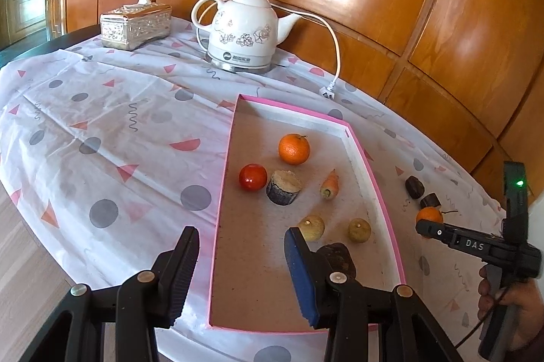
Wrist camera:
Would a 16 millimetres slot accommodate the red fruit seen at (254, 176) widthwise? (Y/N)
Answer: N.
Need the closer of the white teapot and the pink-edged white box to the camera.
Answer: The pink-edged white box.
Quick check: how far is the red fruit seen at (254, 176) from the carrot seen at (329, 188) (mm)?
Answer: 89 millimetres.
